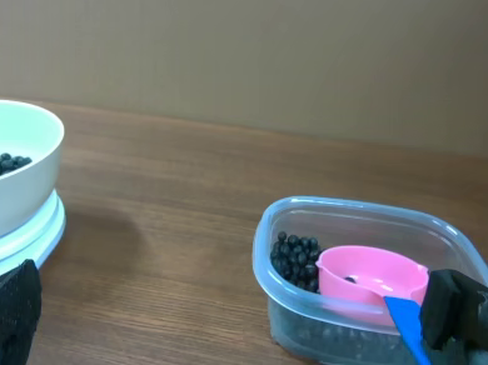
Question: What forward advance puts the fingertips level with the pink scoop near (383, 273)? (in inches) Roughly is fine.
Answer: Projected onto the approach axis, the distance from the fingertips to the pink scoop near (383, 273) comes to 7 inches.

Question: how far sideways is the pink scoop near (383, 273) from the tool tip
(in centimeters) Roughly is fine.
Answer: Lining my fingers up with the pink scoop near (383, 273) takes a sideways move of 11 centimeters to the right.

